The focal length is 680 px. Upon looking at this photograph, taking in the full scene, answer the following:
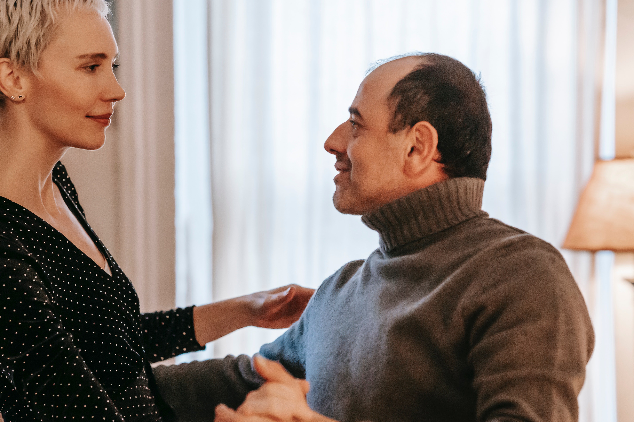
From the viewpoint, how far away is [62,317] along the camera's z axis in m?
1.03

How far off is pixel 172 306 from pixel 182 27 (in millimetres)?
1064

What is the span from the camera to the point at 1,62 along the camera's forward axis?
1.05m

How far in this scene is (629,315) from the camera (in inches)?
103

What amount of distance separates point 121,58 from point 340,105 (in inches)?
32.8

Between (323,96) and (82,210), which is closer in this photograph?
(82,210)

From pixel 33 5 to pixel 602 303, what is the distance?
7.80ft

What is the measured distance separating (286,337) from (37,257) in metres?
0.52

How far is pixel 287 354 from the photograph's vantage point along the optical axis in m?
1.32

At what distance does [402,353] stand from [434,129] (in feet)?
1.20

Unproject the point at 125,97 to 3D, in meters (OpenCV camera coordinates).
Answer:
(-0.67, -0.40, 2.33)

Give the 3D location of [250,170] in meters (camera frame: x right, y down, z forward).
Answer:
(-0.25, -0.15, 2.56)

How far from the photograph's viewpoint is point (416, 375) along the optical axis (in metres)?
0.99

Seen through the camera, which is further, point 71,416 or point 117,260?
point 117,260

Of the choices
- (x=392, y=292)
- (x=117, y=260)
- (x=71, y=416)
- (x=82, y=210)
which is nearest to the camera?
(x=71, y=416)

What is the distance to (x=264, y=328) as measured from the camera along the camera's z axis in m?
2.07

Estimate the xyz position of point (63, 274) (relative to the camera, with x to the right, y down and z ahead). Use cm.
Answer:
(-40, 10, 106)

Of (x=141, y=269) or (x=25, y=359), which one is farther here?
(x=141, y=269)

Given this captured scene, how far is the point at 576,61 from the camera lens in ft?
8.65

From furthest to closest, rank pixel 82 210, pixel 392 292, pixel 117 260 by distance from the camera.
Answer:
pixel 117 260, pixel 82 210, pixel 392 292

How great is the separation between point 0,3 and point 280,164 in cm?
160

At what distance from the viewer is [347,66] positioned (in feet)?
8.45

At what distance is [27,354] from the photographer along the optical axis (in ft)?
2.92
